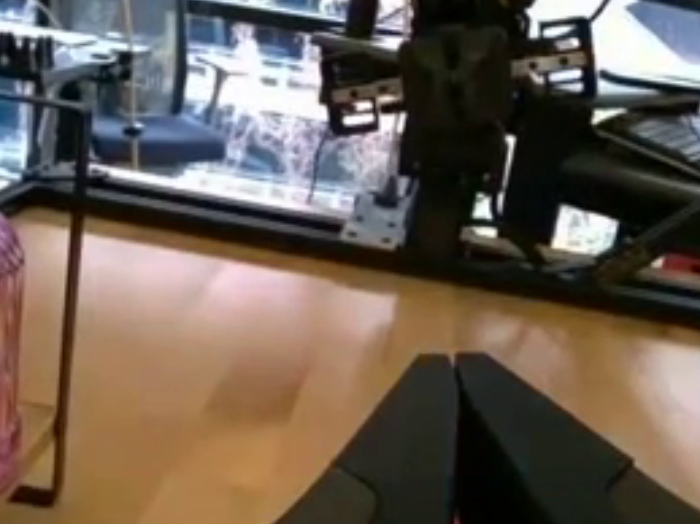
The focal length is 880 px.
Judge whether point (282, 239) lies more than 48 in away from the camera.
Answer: no
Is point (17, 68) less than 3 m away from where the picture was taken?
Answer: yes
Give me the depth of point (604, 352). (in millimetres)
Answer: Around 669 mm.
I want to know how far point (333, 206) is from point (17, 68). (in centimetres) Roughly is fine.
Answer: It comes to 141 cm.
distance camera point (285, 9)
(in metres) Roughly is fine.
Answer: It's about 3.30 m away.
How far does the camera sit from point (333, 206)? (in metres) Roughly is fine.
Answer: 0.87 m or so.
